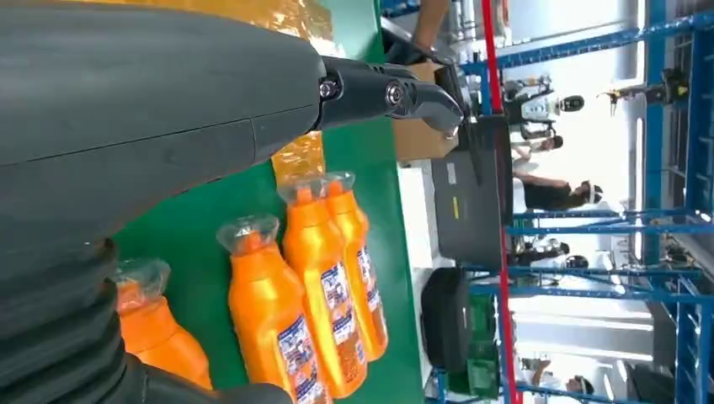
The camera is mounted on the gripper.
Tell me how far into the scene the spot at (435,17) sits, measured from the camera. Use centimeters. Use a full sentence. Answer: The spot at (435,17) appears at a camera distance of 95.5 cm.
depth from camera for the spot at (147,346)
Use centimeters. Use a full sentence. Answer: From where the picture was taken, the spot at (147,346) is about 24.2 cm away.
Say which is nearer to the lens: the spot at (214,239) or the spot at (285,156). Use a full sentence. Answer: Comparing how far the spot at (214,239) and the spot at (285,156) are from the camera, the nearer is the spot at (214,239).
